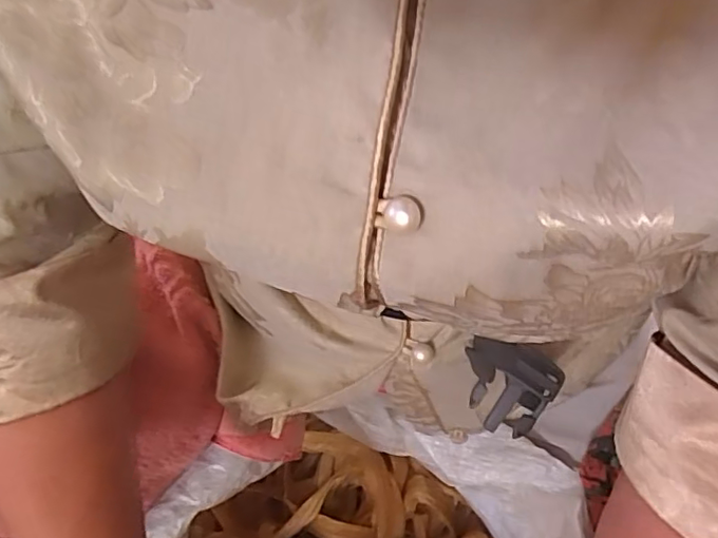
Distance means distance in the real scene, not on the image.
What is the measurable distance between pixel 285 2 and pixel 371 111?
4.0 centimetres

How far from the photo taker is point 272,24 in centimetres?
18.9

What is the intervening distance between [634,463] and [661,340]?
0.06 meters

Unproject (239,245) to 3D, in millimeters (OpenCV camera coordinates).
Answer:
(-40, -8, 207)

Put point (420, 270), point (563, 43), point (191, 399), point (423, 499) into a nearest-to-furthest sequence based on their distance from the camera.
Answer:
point (563, 43)
point (420, 270)
point (191, 399)
point (423, 499)

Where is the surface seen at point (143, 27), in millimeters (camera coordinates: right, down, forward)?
(-68, -76, 198)

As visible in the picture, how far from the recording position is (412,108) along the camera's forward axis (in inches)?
7.49

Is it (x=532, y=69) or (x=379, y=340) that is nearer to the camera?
(x=532, y=69)

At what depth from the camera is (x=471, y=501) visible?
1.440 feet

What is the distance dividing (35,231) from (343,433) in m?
0.32

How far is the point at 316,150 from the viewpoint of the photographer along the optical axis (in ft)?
0.65

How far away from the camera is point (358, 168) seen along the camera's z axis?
0.630ft

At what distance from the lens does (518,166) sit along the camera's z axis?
0.593 ft

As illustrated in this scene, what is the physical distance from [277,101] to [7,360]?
0.585 feet

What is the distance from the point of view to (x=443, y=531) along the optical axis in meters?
0.53

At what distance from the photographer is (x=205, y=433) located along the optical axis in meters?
0.43

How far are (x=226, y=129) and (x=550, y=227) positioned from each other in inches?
4.30

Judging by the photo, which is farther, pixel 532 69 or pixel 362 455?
pixel 362 455

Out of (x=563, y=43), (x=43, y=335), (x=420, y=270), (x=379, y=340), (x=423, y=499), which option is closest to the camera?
(x=563, y=43)

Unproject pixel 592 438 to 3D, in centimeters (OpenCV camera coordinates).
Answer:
(15.8, 11.4, 40.4)

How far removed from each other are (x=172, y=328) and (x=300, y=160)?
246 millimetres

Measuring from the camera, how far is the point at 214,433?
1.436 feet

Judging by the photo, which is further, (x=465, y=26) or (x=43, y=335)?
(x=43, y=335)
